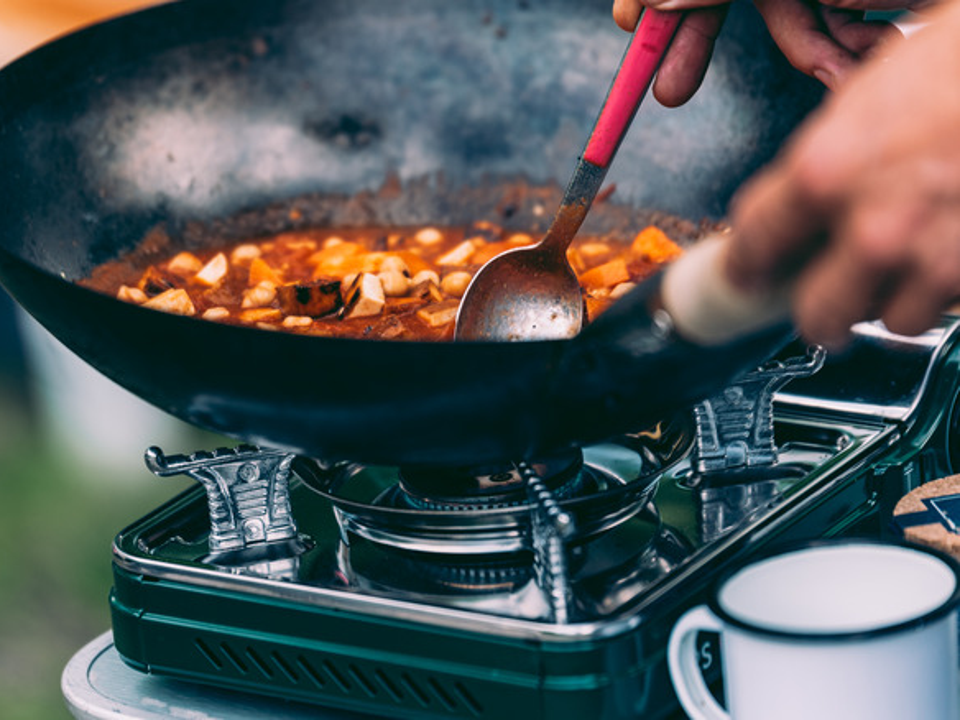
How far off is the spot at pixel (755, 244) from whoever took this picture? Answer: 79.9 centimeters
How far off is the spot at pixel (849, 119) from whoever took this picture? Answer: 77.9 centimeters
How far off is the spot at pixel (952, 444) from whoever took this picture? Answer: 114.4 centimeters
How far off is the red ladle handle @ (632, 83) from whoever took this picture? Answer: 106.3 centimeters
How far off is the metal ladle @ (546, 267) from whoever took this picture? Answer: 109.3 centimeters
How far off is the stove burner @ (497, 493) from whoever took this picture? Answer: 104.2 centimeters
